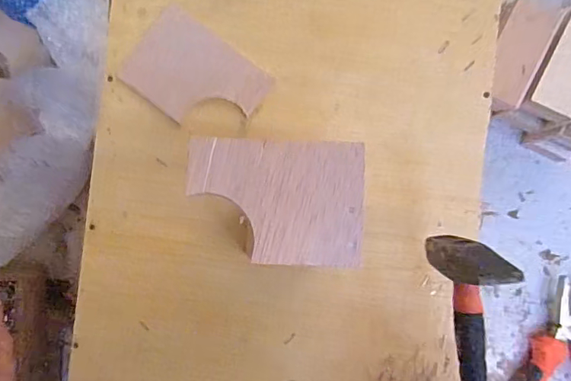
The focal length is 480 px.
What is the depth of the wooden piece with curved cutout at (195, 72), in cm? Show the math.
Endpoints: (141, 38), (248, 118)
True size ≈ 10.4 cm
Apparent size = √((248 − 141)² + (118 − 38)²) = 134 px
Distance from the camera = focal length × true size ÷ apparent size = 480 × 10.4 ÷ 134 = 37.3 cm
